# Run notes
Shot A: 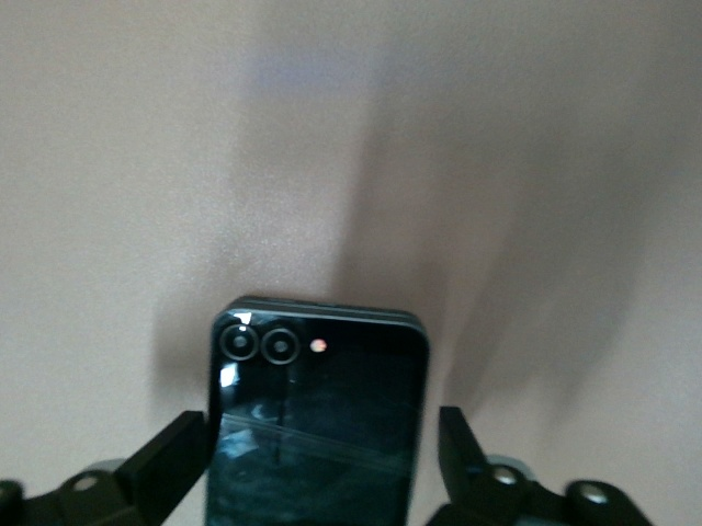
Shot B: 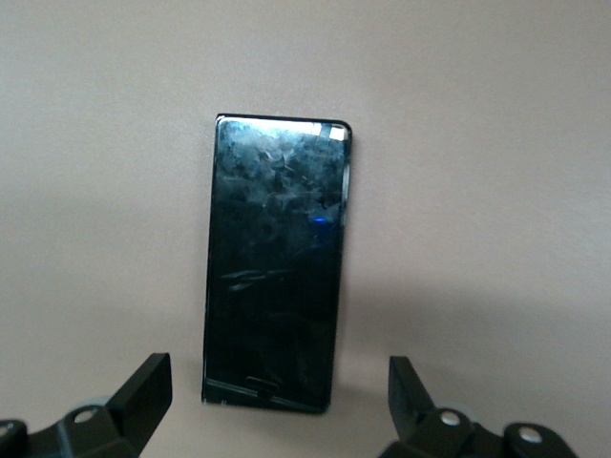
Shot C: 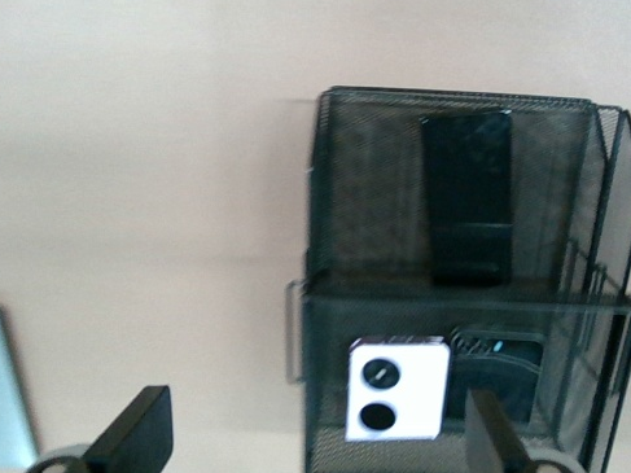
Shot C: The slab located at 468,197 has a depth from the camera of 17.9 inches.
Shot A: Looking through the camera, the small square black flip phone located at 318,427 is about 5.6 inches away.
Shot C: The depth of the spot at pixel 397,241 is 19.6 inches.
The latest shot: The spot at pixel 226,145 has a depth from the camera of 19.1 inches.
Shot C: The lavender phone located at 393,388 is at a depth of 15.3 inches.
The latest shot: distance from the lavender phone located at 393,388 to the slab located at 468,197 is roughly 7.3 inches
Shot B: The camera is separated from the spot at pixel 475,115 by 7.8 inches.
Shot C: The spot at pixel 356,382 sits 15.2 inches from the camera.
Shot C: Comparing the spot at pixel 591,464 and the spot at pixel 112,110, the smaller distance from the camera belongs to the spot at pixel 591,464.
